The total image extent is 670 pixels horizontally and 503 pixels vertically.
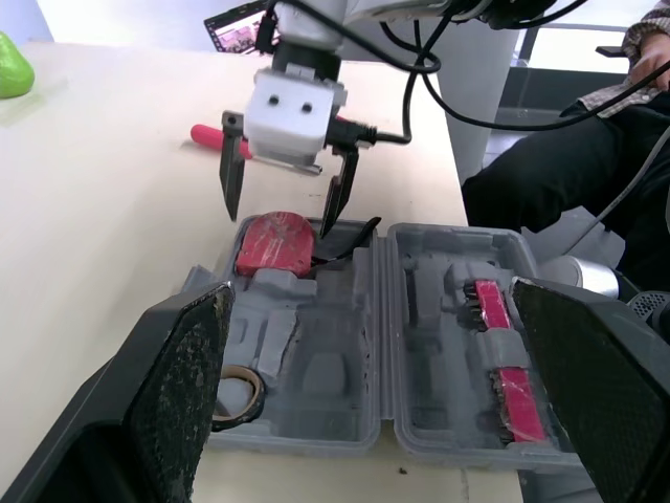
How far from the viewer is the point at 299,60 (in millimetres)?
270

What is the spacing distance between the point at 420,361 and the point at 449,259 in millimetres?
104

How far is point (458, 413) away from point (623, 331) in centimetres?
18.1

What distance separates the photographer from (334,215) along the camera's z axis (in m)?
0.335

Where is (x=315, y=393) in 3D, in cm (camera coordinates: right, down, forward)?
(-1.1, 8.1, 23.9)

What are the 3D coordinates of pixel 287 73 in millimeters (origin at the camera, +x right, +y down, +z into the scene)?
(-30, -115, 261)

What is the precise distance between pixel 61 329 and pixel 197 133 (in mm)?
281

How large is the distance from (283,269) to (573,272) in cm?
28.3

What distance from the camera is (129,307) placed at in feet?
0.996

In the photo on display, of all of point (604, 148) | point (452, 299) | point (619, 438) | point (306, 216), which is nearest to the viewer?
point (619, 438)

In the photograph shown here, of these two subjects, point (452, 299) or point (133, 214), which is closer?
point (452, 299)

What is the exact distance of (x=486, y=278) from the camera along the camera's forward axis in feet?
0.999

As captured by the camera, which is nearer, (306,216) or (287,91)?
(287,91)

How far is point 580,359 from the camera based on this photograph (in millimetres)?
76

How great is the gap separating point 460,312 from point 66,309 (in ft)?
0.942

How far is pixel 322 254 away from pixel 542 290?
0.835 ft

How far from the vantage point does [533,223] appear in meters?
0.871

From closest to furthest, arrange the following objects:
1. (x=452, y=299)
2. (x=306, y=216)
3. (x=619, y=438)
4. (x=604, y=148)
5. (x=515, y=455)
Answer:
(x=619, y=438) → (x=515, y=455) → (x=452, y=299) → (x=306, y=216) → (x=604, y=148)

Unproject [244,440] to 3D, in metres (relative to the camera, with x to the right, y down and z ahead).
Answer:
(-0.049, 0.102, 0.223)

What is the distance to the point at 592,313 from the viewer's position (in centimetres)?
7.3

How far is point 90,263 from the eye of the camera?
341 millimetres

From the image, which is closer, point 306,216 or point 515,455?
point 515,455

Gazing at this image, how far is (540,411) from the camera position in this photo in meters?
0.228
